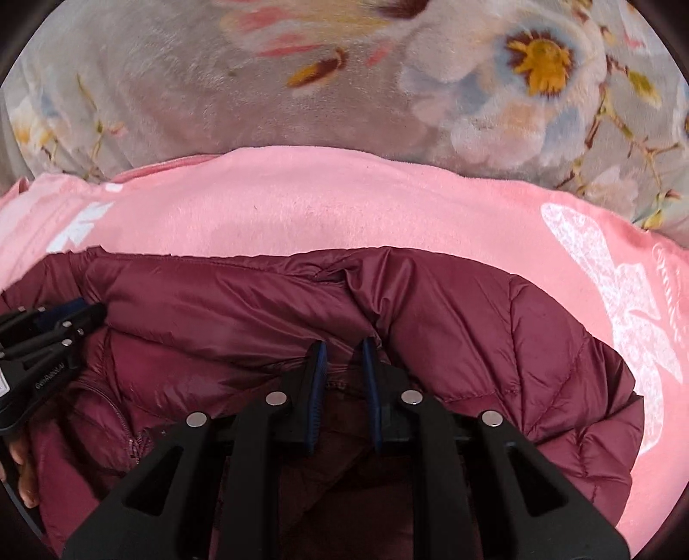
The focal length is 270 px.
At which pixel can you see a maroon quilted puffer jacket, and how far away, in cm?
(473, 327), 10.3 cm

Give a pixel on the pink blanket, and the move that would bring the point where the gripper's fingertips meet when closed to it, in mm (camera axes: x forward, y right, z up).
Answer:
(344, 206), offset (44, -1, 86)

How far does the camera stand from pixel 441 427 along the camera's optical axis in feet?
0.203

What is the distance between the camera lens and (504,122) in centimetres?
18.3

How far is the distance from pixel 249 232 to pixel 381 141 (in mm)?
159

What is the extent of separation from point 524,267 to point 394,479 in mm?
163

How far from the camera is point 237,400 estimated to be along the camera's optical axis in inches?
4.16

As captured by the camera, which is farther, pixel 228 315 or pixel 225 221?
pixel 225 221

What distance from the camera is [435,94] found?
17.5 centimetres

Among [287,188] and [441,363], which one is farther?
[287,188]

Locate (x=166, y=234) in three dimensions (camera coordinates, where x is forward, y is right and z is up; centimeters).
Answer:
(16.6, -13.4, 3.5)

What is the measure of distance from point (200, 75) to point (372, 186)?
0.609 ft

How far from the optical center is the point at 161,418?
9.9 cm

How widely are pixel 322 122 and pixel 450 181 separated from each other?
13.4cm

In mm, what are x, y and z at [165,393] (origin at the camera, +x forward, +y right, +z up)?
(102, -89, -56)

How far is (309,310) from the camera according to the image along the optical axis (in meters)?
0.119

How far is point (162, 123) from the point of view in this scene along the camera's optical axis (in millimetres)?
195

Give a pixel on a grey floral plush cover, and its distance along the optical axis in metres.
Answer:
(215, 86), 0.167 metres

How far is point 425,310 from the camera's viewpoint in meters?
0.108

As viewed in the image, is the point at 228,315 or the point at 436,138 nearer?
the point at 228,315
